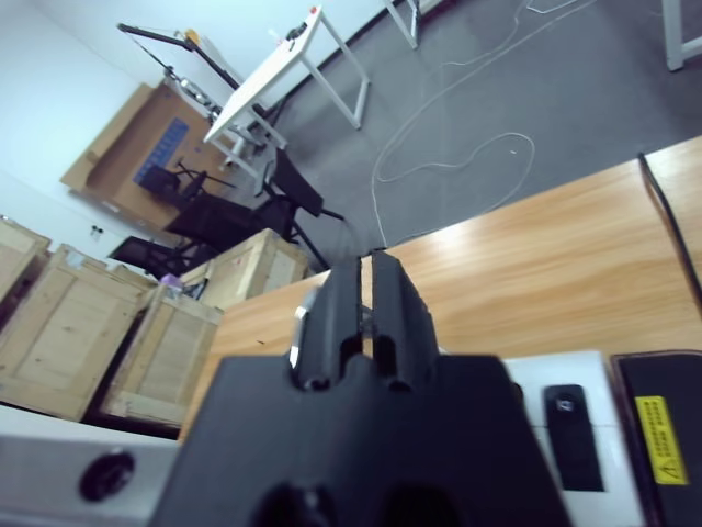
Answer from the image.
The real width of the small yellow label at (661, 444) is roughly 1.5 centimetres.
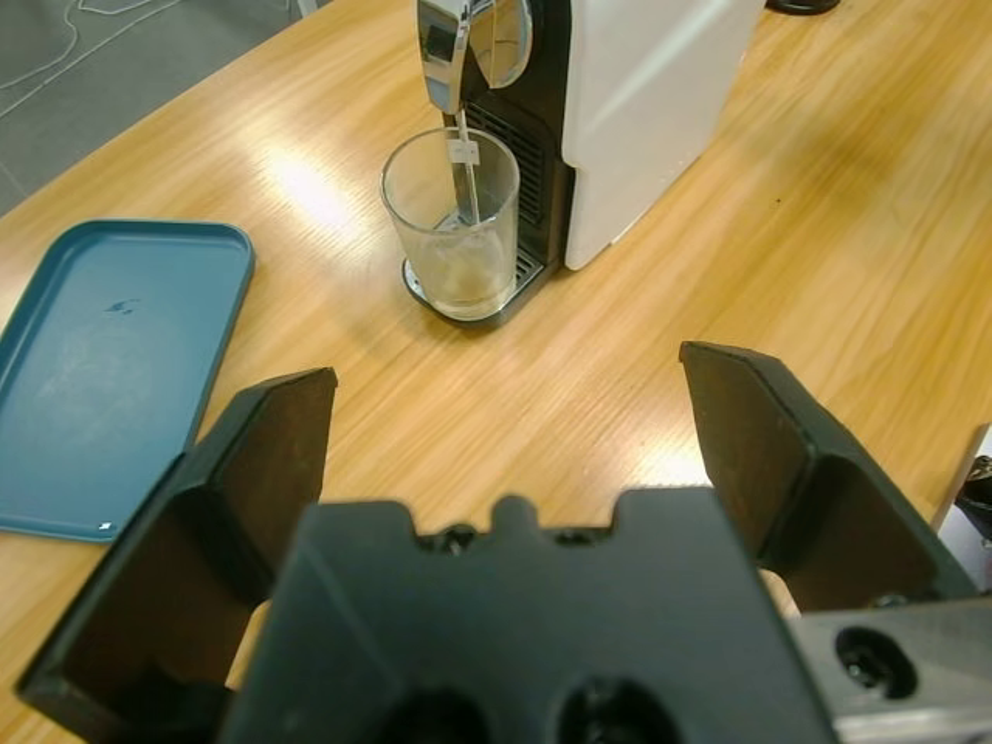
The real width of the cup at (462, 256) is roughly 6.4 centimetres.
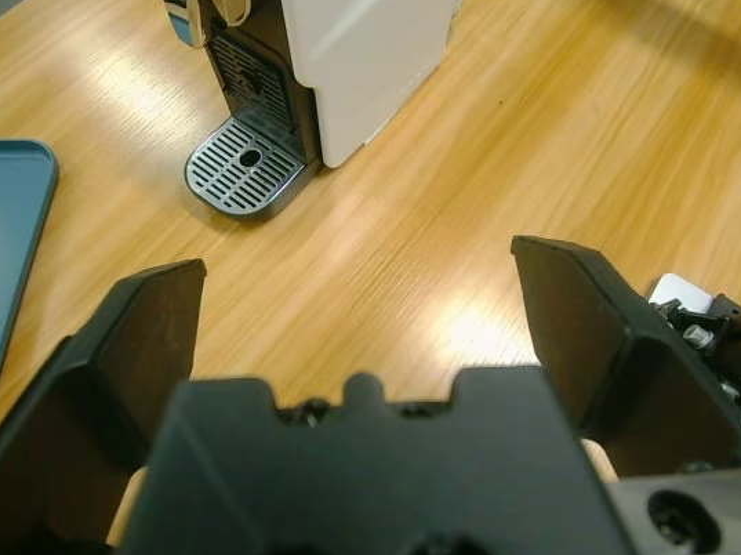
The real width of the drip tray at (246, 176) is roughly 8.8 centimetres.
